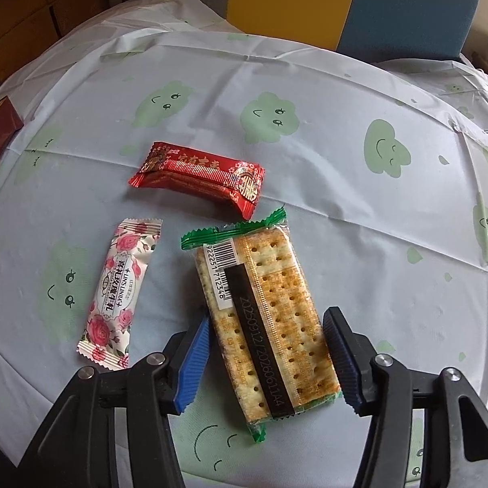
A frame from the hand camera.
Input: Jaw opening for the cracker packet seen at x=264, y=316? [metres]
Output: 0.045m
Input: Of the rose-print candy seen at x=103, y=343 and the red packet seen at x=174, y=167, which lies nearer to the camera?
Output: The rose-print candy
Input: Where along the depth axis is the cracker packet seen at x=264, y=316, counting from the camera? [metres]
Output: 0.105m
